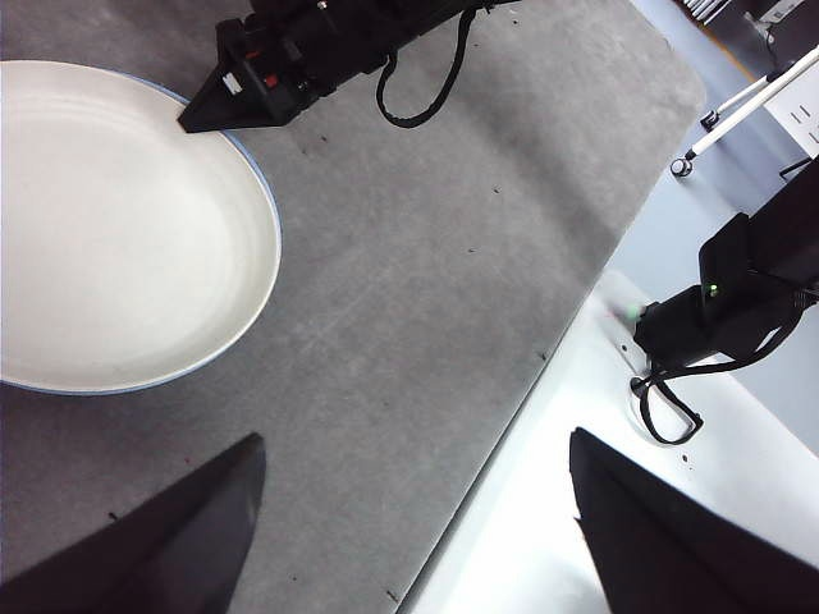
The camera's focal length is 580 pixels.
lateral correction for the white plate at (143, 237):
left
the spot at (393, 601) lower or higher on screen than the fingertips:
lower
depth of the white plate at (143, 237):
329mm
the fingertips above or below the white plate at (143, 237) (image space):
below
